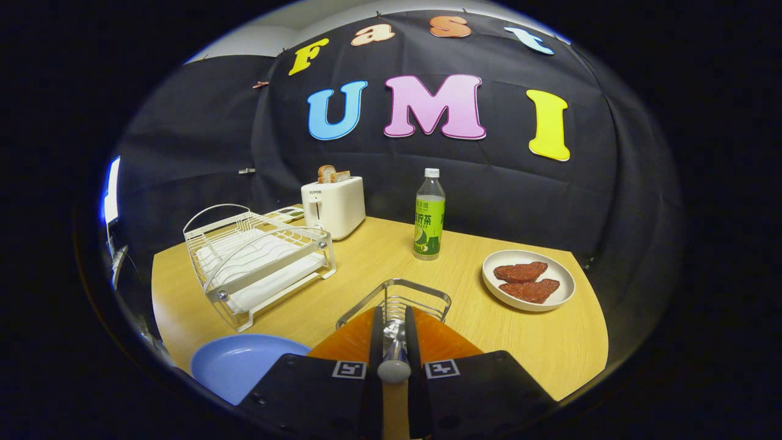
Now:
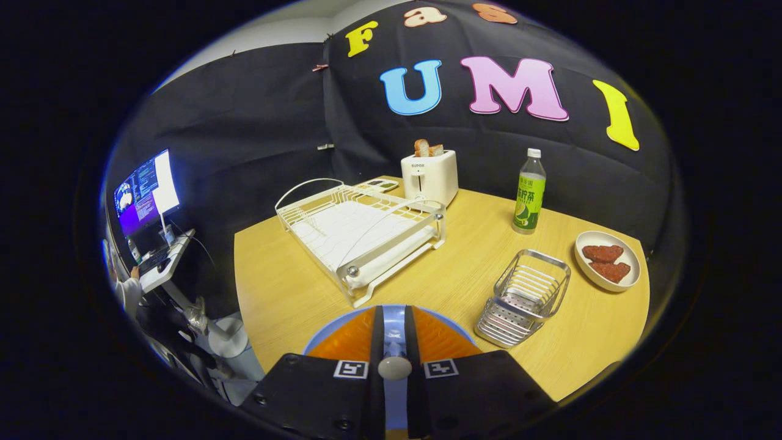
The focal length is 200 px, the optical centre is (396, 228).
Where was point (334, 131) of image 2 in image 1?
[257, 155]
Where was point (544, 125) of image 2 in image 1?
[459, 145]
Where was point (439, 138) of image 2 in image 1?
[352, 164]
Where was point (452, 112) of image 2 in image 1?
[367, 136]
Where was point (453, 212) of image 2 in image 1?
[354, 241]
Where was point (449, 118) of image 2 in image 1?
[363, 142]
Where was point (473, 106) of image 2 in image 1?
[387, 129]
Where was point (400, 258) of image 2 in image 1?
[284, 287]
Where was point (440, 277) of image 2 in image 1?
[323, 308]
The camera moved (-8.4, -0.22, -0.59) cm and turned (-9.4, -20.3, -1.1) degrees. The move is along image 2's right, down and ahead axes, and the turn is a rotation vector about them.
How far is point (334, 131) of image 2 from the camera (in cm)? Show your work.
In image 1: (257, 155)
Lens distortion: too large to triangulate
Depth ≈ 101.6 cm
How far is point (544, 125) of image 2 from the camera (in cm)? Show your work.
In image 1: (459, 145)
Lens distortion: too large to triangulate
Depth ≈ 41.4 cm
